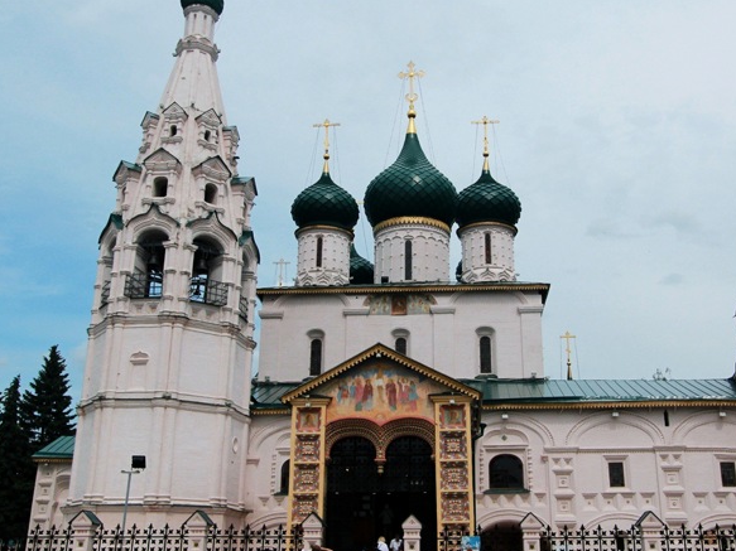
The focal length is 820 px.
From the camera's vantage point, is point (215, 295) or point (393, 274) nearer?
point (215, 295)

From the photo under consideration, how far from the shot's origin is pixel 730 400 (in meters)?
24.2

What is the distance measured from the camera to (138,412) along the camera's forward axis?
23090 millimetres

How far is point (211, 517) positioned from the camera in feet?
75.2

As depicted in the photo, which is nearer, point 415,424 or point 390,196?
point 415,424

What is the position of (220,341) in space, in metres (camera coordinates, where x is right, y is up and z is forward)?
(-4.29, -1.93, 24.50)

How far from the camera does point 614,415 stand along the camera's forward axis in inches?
985

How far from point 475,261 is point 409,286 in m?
3.23

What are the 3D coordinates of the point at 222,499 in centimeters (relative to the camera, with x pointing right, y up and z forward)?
(-403, -629, 2341)

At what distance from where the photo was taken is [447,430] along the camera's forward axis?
2178 centimetres

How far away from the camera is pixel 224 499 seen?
23.5 metres

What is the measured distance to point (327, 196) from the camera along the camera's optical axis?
1249 inches

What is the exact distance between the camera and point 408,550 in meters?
16.2

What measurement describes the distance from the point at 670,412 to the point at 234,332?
13.6 m

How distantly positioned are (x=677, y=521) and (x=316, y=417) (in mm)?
11196

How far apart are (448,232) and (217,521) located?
14.2 m

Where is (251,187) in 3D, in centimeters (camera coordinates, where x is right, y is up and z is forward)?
(-374, 287, 2708)

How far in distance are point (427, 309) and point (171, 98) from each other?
1096 cm

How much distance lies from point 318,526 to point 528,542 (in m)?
4.32

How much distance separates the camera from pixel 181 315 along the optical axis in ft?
77.8

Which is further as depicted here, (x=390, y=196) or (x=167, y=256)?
(x=390, y=196)
